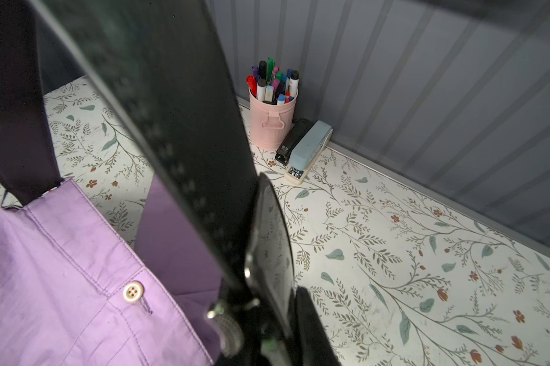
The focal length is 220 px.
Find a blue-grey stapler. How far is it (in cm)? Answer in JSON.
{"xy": [306, 151], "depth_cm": 40.8}
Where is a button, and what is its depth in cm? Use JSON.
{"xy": [133, 289], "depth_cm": 19.3}
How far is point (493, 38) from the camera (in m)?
0.293
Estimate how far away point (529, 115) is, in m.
0.324
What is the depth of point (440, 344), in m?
0.317
